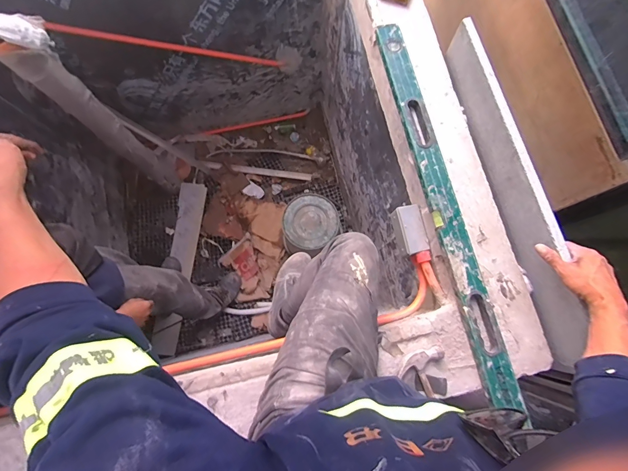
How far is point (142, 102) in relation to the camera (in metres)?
1.69

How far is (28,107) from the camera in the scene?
1344mm

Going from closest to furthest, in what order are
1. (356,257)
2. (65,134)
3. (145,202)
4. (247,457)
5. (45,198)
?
1. (247,457)
2. (356,257)
3. (45,198)
4. (65,134)
5. (145,202)

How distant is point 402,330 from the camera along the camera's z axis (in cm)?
67.8

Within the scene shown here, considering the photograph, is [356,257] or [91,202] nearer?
[356,257]

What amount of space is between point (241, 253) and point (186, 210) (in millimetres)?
411

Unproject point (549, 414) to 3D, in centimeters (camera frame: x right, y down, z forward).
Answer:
(73.3, 55.6, 102.7)

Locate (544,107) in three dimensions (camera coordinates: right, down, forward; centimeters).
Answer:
(57.8, -32.1, 82.8)

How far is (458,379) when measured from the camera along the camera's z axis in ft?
2.16

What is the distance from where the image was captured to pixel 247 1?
125.8 centimetres

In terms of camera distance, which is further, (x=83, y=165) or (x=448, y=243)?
(x=83, y=165)

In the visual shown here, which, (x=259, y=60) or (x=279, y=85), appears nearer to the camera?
(x=259, y=60)

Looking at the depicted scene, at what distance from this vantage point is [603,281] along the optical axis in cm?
54.2

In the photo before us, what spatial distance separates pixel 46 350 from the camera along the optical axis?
0.809 feet

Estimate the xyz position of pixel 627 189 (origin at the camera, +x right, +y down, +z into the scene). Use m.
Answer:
(0.651, -0.095, 0.687)

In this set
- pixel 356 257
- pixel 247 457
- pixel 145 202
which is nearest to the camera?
pixel 247 457

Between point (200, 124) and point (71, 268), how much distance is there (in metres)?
1.76

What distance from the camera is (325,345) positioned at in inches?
21.91

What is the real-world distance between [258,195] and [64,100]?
1.01m

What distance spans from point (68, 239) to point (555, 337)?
3.864 ft

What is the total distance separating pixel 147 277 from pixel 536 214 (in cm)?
110.2

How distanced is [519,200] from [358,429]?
61.9 centimetres

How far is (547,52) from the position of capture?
788mm
